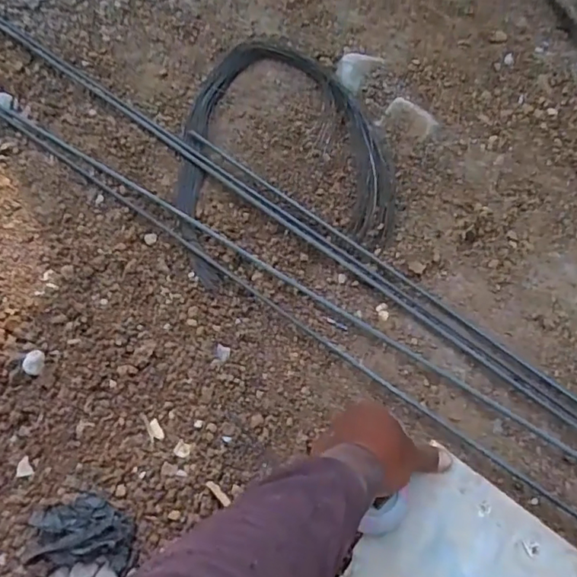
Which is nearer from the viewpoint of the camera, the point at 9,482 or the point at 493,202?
the point at 9,482

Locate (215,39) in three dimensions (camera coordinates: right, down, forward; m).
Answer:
(-0.117, -0.395, 0.854)

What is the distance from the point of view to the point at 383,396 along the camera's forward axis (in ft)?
2.00

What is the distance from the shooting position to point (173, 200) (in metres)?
0.73

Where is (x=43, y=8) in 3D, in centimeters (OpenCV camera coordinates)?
(-40.5, -46.2, 88.7)

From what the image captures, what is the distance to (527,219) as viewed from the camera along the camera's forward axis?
70.7 centimetres

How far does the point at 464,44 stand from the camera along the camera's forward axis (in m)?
0.83

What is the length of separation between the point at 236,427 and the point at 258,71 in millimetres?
542

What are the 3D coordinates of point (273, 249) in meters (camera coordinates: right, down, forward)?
(-0.019, -0.051, 0.698)

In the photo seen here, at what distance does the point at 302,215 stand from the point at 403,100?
24.4 cm

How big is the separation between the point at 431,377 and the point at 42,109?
26.37 inches

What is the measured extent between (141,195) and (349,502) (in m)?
0.52

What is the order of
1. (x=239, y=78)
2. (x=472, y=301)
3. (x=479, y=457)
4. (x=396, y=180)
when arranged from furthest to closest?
(x=239, y=78) → (x=396, y=180) → (x=472, y=301) → (x=479, y=457)

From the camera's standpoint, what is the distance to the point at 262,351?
0.64 m

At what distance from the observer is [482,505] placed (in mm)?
490

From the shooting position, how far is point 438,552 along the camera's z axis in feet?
1.55

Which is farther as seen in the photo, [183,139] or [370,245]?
[183,139]

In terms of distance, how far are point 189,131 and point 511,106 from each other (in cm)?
47.1

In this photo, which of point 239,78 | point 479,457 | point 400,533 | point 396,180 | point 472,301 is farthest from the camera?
point 239,78

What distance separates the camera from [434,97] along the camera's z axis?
798mm

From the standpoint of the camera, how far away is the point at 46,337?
0.65 metres

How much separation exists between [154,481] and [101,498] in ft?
0.19

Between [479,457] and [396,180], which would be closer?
[479,457]
